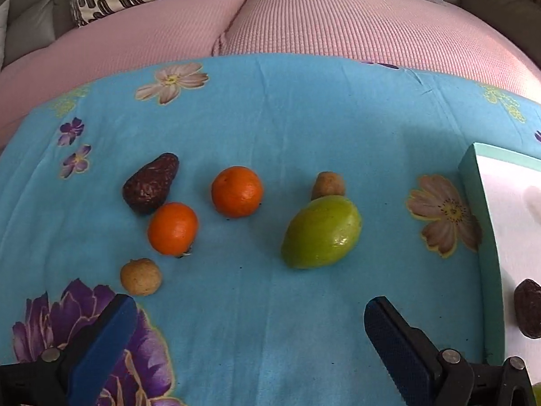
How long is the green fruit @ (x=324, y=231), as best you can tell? ~2.1 inches
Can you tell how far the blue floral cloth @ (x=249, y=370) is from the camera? ~5.4 inches
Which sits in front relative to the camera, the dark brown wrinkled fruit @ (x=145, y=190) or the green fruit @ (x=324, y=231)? the green fruit
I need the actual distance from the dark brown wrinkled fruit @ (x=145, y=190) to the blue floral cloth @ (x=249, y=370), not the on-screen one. ~5.5 inches
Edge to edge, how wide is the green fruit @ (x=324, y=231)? ~1.4 inches
